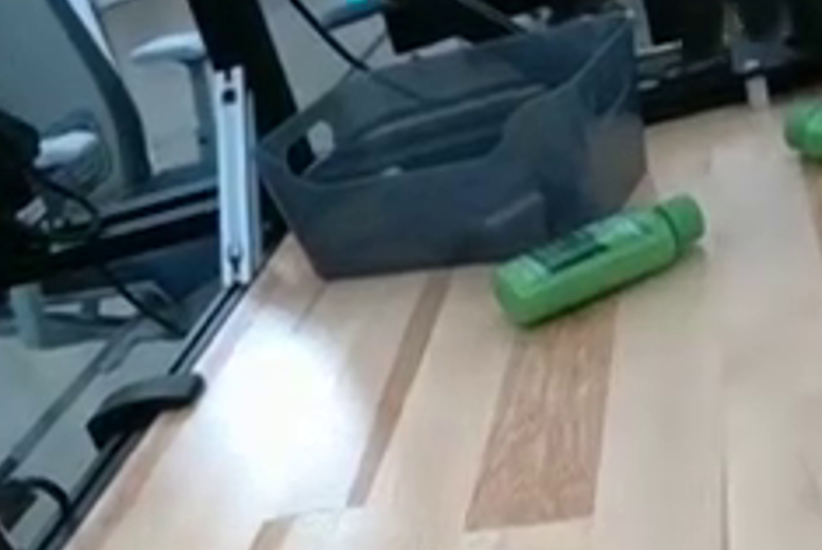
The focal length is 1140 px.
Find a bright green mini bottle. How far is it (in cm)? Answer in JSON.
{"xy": [638, 239], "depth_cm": 51.7}
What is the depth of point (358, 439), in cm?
49.0
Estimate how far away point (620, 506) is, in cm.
38.6
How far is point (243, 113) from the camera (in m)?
0.747
